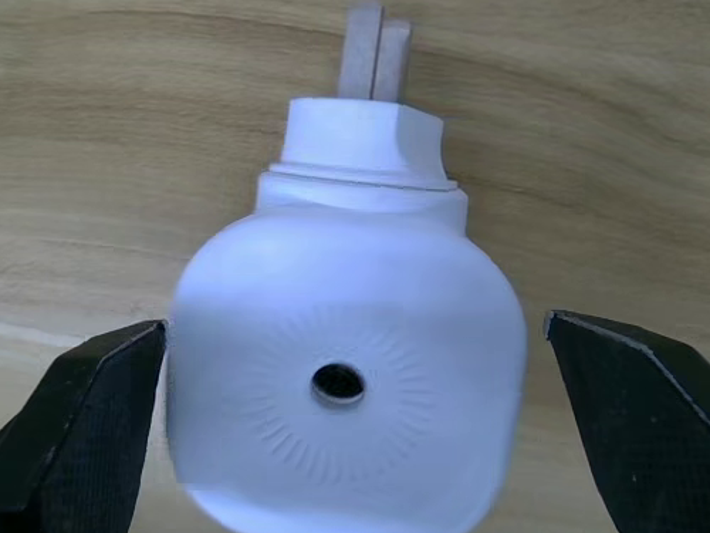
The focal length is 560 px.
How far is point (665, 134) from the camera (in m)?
0.110
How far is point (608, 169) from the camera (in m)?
0.112
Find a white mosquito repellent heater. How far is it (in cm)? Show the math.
Position in the image: (347, 394)
Edges: (183, 273), (510, 286)
Size in the image = sqrt((510 - 183)^2 + (286 - 273)^2) = 327 px
Physical size: about 5.0 cm
Depth = focal length * physical size / size in the image = 560 * 5.0 / 327 = 8.6 cm
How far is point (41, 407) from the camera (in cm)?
6.7
